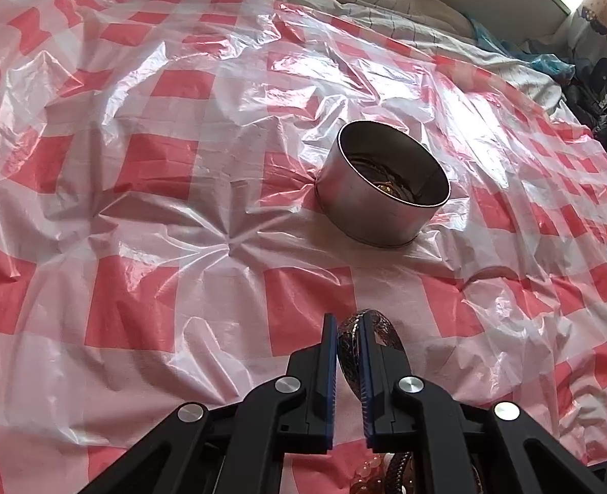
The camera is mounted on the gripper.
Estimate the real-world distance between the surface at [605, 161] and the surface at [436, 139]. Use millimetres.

657 millimetres

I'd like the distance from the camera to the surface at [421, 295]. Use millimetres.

208 millimetres

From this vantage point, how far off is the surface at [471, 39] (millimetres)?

730 millimetres

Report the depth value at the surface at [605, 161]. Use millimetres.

513 millimetres

